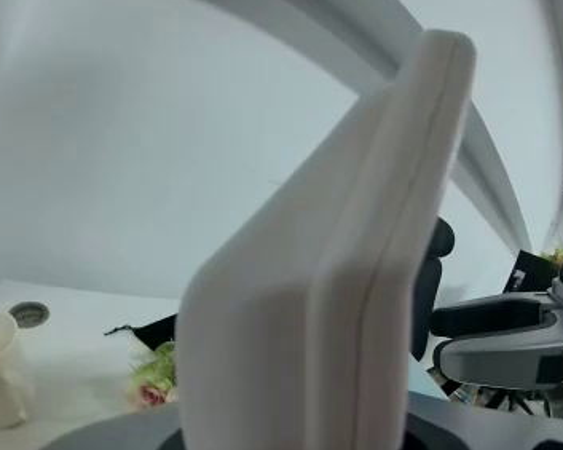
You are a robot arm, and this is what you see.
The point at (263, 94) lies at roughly 0.492 m from the camera.
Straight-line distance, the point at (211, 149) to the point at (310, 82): 0.273 m.
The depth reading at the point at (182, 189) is 0.471 m.
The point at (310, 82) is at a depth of 0.524 m.
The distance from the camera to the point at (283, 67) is 0.490 m.
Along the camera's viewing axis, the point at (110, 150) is 0.395 m out.
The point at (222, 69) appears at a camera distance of 0.442 m.
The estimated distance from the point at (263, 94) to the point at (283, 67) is 0.077 m.
